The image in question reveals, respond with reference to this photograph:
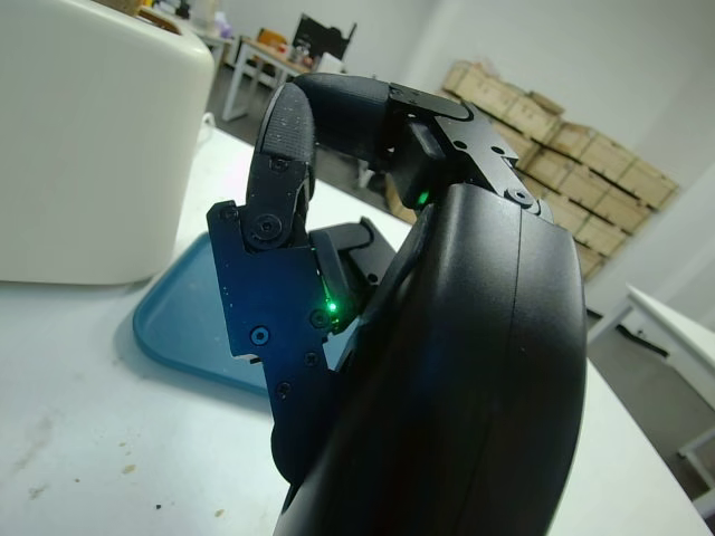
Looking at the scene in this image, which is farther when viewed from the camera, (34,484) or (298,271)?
(34,484)

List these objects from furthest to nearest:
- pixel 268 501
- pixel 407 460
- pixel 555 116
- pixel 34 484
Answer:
pixel 555 116 > pixel 268 501 > pixel 34 484 > pixel 407 460

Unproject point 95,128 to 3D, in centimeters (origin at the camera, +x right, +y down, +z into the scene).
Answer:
(-12.5, -6.7, 16.6)

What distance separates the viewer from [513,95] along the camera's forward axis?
272.3cm

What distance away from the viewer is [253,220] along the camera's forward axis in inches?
3.08

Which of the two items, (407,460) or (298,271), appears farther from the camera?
(298,271)

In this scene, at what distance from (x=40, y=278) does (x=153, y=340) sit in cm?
7.3

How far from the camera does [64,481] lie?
0.461ft

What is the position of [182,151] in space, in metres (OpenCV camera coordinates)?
(-0.100, -0.068, 0.203)

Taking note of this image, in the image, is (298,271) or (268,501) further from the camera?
(268,501)

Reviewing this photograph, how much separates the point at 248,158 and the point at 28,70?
408 mm

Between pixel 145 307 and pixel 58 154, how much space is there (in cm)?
9.9

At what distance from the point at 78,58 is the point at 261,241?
148 mm

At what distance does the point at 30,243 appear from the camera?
0.600 feet

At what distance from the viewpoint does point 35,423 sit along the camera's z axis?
151 mm

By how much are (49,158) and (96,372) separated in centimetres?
11.3

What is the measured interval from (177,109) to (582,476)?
445 mm

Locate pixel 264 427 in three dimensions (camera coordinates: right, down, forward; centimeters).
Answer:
(-5.0, 9.8, 20.3)

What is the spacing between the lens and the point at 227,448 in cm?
18.4

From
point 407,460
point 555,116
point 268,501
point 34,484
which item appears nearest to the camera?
point 407,460

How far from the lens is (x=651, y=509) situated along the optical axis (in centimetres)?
31.9

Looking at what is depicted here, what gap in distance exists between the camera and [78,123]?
0.161 meters

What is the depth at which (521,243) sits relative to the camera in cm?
6.8
